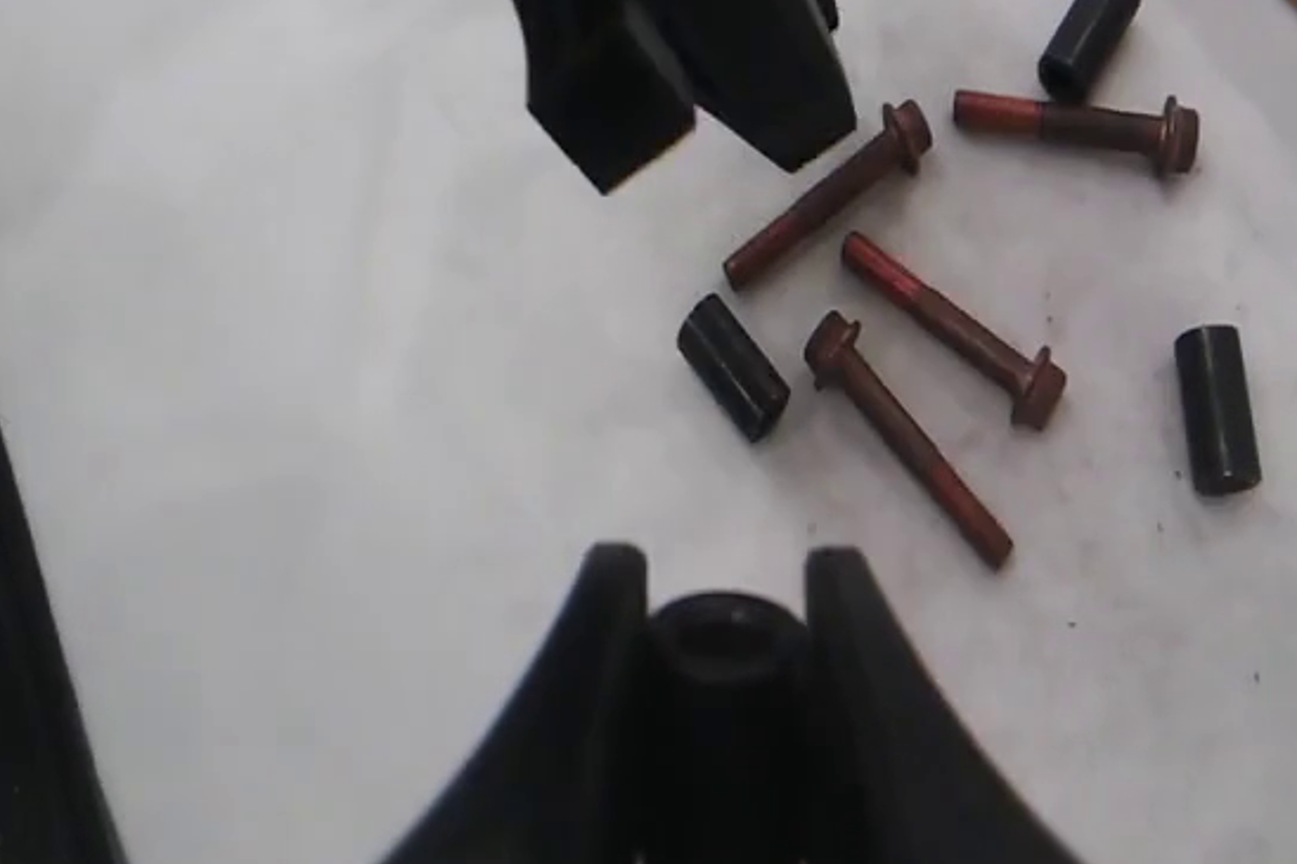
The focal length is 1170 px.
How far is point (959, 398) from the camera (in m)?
0.301
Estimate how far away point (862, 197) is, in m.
0.321
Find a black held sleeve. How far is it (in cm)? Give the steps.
Position in the image: (730, 692)
Edge pixels: (644, 743), (805, 746)
Apparent span = sqrt((805 - 644)**2 + (746 - 743)**2) = 161 px
Real span ~ 1.4 cm
Depth = focal length * real span / apparent span = 1170 * 1.4 / 161 = 10.2 cm
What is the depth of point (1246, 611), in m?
0.277
